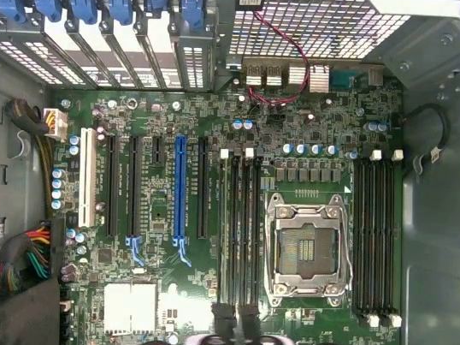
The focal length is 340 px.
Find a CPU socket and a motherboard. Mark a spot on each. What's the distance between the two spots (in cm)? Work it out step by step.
CPU socket: pixel (307, 259), depth ≈ 30.9 cm
Motherboard: pixel (200, 199), depth ≈ 30.7 cm
Offset in the image plane ≈ 11.2 cm
Depth offset = 30.9 - 30.7 = 0.2 cm
Distance = √(offset in the image plane² + depth offset²) = √(11.2² + 0.2²) = 11.2 cm
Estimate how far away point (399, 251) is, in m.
0.314
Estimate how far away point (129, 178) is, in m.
0.305
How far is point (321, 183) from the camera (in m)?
0.313
